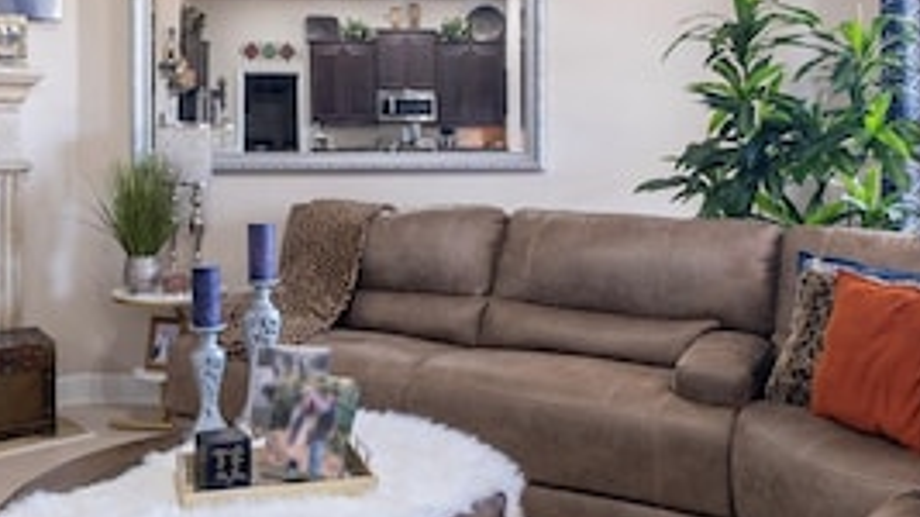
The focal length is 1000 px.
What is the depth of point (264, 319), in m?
2.371
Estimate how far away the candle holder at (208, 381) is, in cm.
222.9
